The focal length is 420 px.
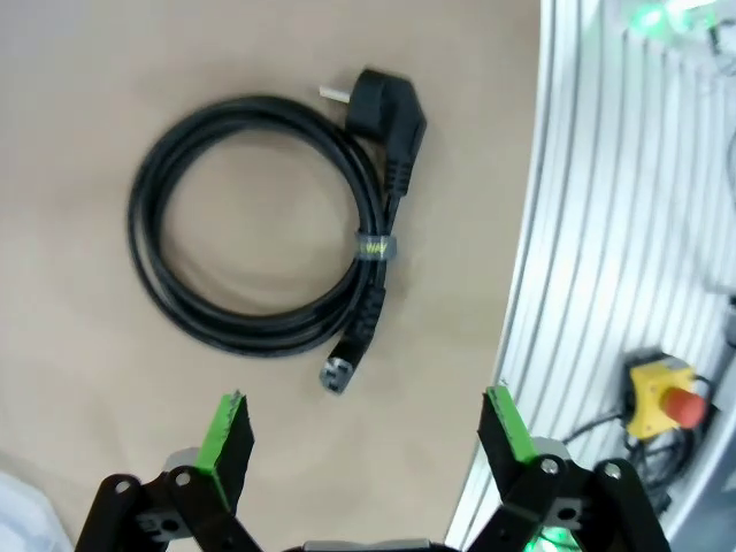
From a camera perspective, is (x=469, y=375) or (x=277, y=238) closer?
(x=277, y=238)

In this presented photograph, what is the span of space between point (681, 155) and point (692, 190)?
44 mm

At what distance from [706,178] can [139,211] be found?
567 mm

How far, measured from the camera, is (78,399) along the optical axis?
261 millimetres

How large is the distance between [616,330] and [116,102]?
51.0 cm

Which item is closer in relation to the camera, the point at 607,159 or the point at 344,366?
the point at 344,366

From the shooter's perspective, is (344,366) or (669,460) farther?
(669,460)

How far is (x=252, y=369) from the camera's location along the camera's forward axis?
255mm

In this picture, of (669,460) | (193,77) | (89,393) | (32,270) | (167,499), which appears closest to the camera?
(167,499)

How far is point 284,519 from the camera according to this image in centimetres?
28.8

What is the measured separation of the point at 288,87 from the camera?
0.215m

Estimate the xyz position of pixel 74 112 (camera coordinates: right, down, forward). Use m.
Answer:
(-0.194, -0.113, 0.211)

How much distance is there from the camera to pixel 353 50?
0.690ft

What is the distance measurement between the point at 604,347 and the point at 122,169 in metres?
0.484

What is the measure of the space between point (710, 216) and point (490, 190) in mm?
379

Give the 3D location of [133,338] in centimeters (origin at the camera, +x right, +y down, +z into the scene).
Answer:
(-15.7, 3.7, 24.9)

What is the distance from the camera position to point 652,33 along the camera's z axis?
1.047 ft

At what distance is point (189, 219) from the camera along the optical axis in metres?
0.231

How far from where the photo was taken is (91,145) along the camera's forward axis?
0.713 ft

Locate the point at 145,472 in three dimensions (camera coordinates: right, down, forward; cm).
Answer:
(-17.7, 15.1, 27.7)

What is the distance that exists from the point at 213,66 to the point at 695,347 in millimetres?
600

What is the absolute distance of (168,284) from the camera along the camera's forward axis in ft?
0.753

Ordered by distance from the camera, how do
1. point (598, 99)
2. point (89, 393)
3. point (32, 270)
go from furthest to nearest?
point (598, 99) > point (89, 393) > point (32, 270)
